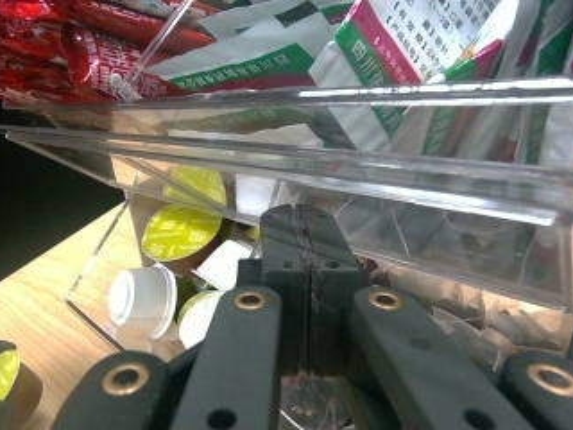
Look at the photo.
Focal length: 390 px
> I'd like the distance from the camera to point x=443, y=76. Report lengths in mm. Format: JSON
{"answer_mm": 72}
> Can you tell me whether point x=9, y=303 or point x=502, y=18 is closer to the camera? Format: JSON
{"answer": "point x=502, y=18"}
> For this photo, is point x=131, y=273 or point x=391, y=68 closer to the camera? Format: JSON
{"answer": "point x=391, y=68"}
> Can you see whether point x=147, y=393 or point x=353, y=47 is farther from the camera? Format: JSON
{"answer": "point x=353, y=47"}
